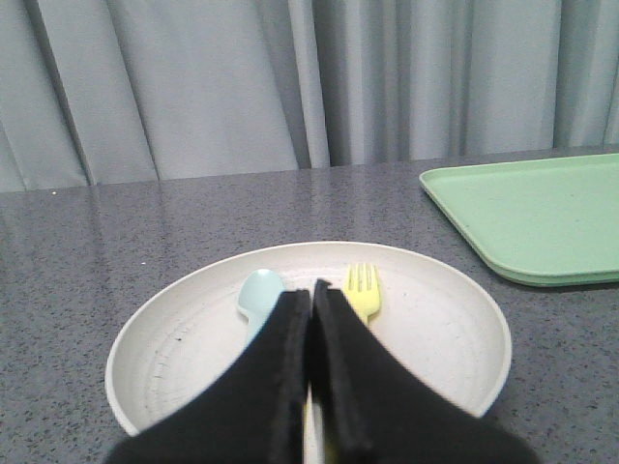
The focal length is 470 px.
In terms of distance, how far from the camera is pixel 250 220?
479 mm

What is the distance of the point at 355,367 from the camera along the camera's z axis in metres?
0.080

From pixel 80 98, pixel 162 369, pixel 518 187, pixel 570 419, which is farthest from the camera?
pixel 80 98

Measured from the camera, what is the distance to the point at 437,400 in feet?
0.229

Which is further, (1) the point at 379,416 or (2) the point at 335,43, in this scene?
(2) the point at 335,43

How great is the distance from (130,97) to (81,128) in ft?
0.249

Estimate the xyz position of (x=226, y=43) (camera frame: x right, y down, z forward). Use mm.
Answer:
(-102, -204, 580)

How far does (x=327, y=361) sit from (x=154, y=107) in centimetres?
58.3

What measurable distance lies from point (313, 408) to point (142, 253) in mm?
349

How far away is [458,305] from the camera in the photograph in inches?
10.83

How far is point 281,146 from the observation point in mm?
632

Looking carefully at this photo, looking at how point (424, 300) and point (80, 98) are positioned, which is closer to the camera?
point (424, 300)

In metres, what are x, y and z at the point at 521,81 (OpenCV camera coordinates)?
(0.274, -0.167, 0.620)

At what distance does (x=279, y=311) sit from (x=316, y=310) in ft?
0.036

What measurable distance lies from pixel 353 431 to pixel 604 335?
0.255m

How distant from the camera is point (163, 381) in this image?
24.9 centimetres

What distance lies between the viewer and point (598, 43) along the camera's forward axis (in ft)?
1.966

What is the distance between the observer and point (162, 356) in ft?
0.870

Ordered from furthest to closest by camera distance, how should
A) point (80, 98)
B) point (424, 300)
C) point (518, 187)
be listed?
point (80, 98), point (518, 187), point (424, 300)

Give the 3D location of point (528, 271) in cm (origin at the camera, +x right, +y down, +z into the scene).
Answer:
(14.1, 3.9, 30.8)

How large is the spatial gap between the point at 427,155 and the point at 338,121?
0.431 ft

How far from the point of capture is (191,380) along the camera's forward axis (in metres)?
0.255
